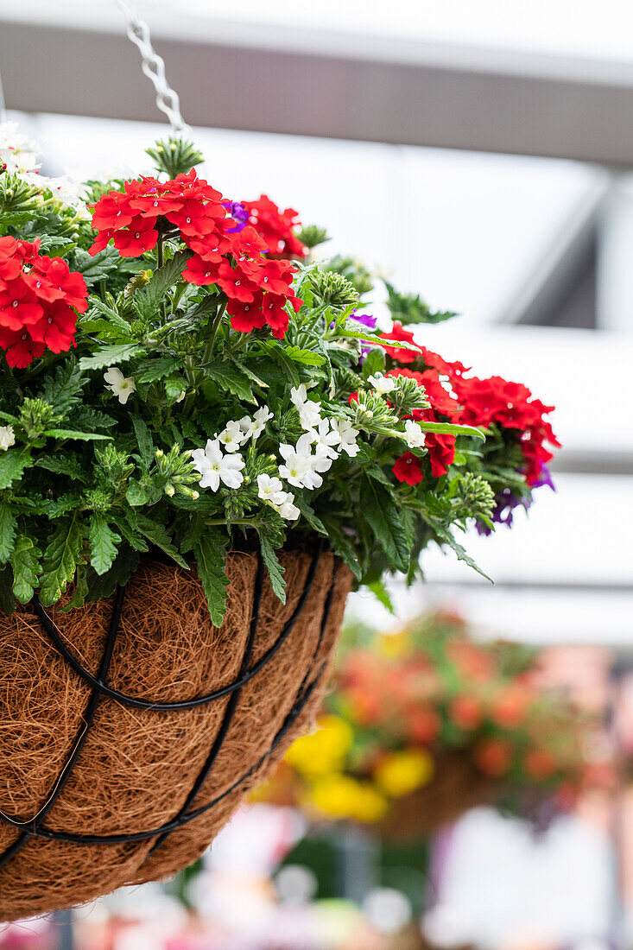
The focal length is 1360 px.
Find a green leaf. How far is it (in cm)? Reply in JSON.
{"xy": [213, 572], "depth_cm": 61.2}
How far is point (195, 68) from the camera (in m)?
1.289
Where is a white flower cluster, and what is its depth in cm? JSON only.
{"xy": [293, 457], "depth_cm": 61.5}
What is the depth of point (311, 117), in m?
1.384
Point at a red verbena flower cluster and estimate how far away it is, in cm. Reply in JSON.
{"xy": [206, 243], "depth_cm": 59.4}
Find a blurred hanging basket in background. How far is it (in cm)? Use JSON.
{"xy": [437, 735], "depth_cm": 193.1}
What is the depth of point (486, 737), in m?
1.954
